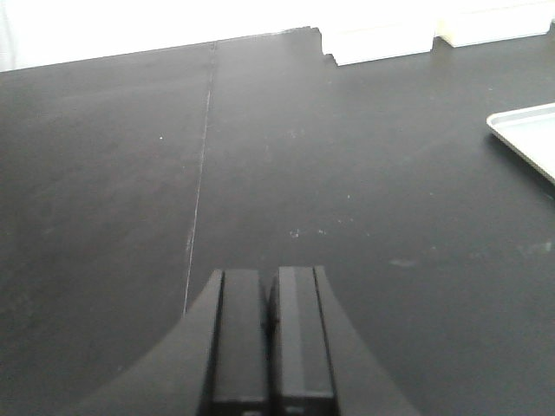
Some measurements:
The actual distance between the surface at <42, 109> and the surface at <419, 41> is close to 0.532 meters.
The surface at <105, 45> is at a depth of 0.766 meters.
Looking at the surface at <101, 361> and the surface at <102, 58>, the camera sits closer to the surface at <101, 361>.
The surface at <42, 109> is at a depth of 0.612 meters.
Measured from the camera, the surface at <342, 75> is 0.570 meters away.
When the surface at <387, 125> and the surface at <419, 41> are compared by camera distance, the farther is the surface at <419, 41>.
